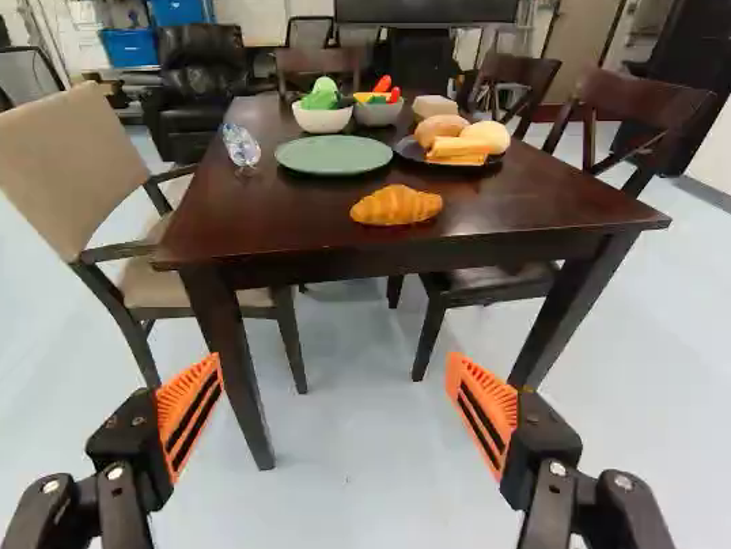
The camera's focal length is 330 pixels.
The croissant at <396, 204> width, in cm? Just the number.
6.2
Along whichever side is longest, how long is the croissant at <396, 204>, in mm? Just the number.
141
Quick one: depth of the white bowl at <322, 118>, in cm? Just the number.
83.7
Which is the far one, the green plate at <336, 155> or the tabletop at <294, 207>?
green plate
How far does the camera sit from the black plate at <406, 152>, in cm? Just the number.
74.1
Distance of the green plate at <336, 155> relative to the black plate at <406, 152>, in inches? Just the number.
6.4
